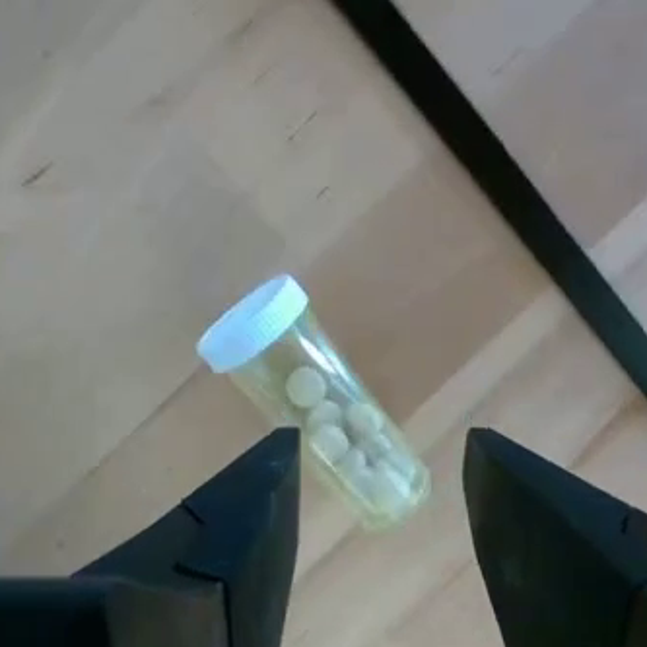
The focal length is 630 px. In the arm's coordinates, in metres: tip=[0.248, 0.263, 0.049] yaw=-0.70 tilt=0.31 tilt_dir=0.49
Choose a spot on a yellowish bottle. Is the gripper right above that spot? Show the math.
Yellowish bottle: pixel (315, 405)
Going straight down, the gripper lands at: (346, 426)
Offset right in the picture: about -0.007 m
Offset up in the picture: about 0.006 m
Picture right, in the arm's axes = (cos(yaw), sin(yaw)) = (cos(-0.70), sin(-0.70)) = (0.765, -0.644)
Picture up, in the arm's axes = (-sin(yaw), cos(yaw)) = (0.644, 0.765)
Move = offset right * picture right + offset up * picture up = -0.007 * (0.765, -0.644) + 0.006 * (0.644, 0.765) = (-0.001, 0.009) m
New position = tip + move = (0.248, 0.263) + (-0.001, 0.009) = (0.247, 0.272) m
Distance to move = sqrt((-0.001)^2 + 0.009^2) = 0.009 m
Lined up (within 0.02 m)? 0.009 < 0.02, so yes
